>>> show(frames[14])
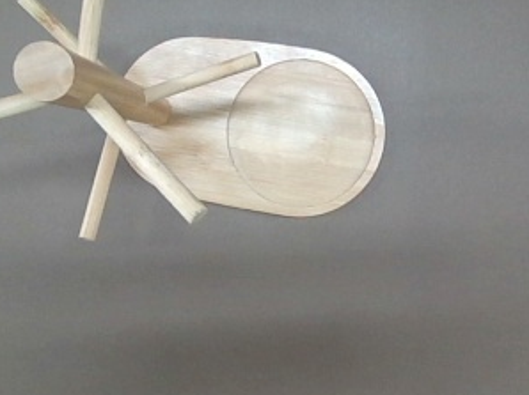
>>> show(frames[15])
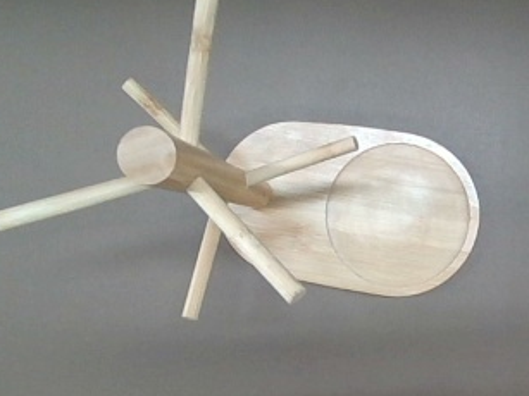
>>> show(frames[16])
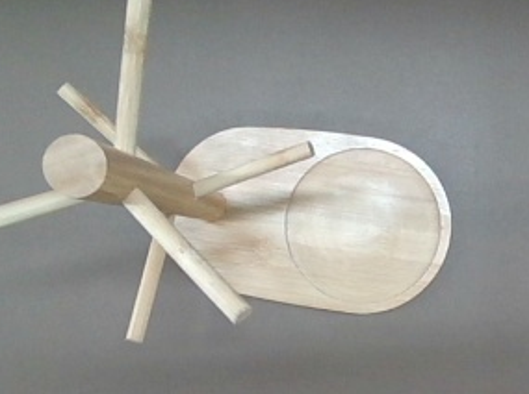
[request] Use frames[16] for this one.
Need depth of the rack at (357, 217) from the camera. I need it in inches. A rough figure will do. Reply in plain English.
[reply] I'd estimate 22 in.
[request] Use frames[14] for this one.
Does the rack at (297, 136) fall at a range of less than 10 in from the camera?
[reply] no
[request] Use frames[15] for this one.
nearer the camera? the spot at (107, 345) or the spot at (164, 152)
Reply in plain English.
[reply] The spot at (164, 152) sits closer.
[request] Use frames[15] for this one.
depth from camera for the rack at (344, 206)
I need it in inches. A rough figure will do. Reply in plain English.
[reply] 22 in.
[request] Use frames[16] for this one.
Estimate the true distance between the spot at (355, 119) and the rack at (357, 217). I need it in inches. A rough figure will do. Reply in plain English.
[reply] Somewhere around 3 in.
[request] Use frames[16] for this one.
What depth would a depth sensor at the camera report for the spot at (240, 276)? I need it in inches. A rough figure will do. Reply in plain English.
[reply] Somewhere near 22 in.
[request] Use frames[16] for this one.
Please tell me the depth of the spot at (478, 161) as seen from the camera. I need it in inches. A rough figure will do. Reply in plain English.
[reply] The depth is 22 in.
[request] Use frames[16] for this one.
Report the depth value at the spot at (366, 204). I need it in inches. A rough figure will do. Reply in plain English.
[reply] The depth is 22 in.
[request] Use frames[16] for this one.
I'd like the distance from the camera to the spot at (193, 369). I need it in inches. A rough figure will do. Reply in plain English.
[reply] Depth: 22 in.
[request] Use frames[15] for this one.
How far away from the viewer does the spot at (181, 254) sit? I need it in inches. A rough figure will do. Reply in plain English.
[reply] The spot at (181, 254) sits about 23 in away.
